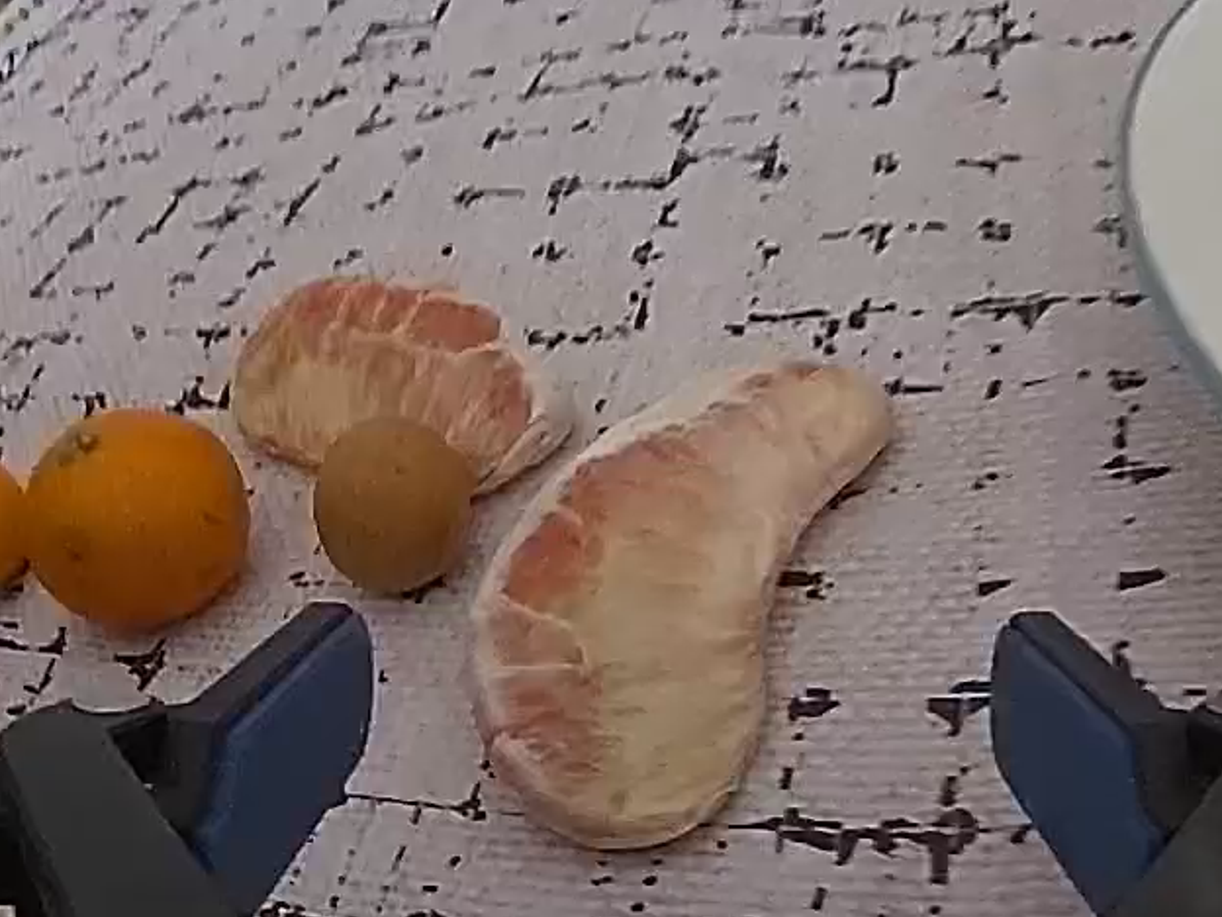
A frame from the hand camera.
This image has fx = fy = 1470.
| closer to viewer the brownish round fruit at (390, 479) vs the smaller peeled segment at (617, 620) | The smaller peeled segment |
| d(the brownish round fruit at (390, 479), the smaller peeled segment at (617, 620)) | 49 mm |
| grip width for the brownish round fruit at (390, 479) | 24 mm |
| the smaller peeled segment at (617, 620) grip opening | 36 mm |
